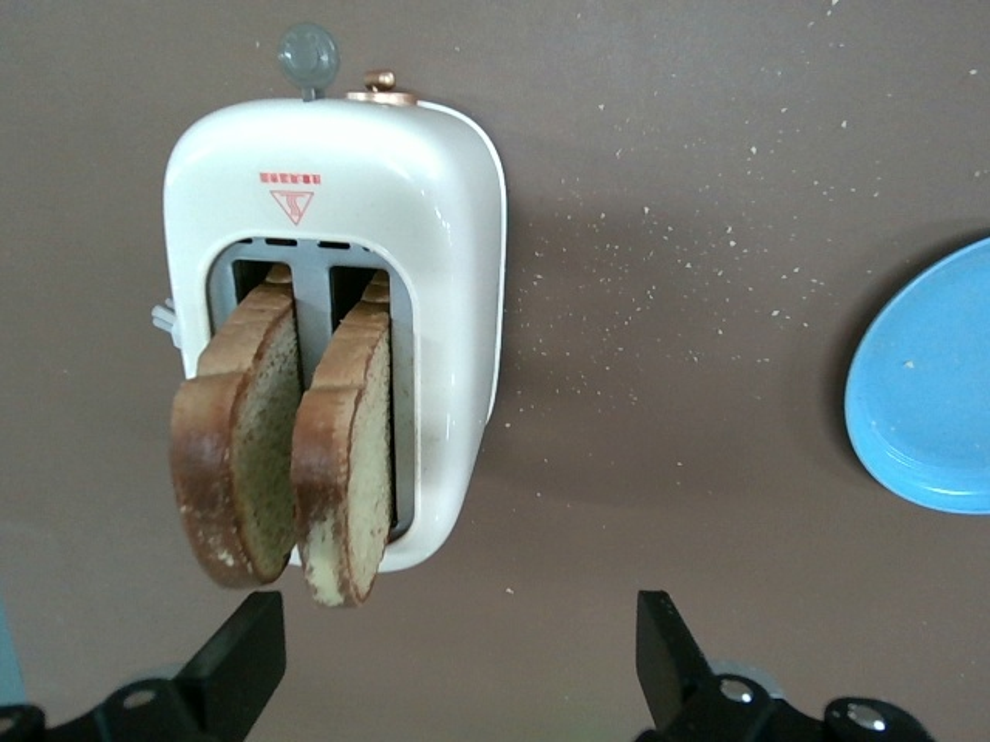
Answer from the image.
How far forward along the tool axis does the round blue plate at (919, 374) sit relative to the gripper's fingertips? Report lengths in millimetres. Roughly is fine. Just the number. 235
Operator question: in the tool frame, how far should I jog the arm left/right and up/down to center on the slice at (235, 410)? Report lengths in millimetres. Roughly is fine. left: 79 and up: 48
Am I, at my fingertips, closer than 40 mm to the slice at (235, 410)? nope
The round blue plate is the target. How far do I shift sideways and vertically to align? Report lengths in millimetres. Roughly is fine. right: 288 and up: 44
